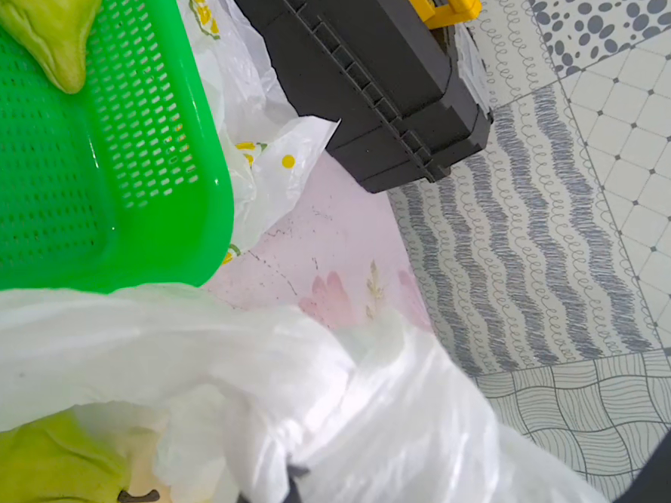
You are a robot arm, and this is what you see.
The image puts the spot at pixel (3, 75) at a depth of 31.8 centimetres.
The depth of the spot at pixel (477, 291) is 82.9 centimetres.
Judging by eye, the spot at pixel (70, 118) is 35.5 centimetres from the camera.
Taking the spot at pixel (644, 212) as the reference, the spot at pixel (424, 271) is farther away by 16.5 centimetres.
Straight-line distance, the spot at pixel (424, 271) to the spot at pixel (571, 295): 21.2 centimetres.
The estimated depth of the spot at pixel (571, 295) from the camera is 76.4 centimetres.
